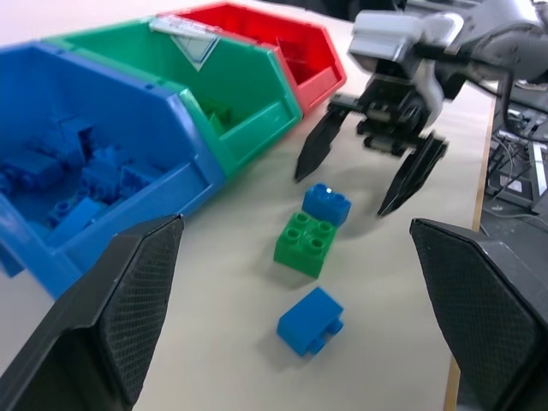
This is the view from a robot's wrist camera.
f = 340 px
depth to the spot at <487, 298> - 0.067 m.
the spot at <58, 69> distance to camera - 0.240 m.
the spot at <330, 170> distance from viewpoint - 0.300 m.
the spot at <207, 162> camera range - 0.223 m.
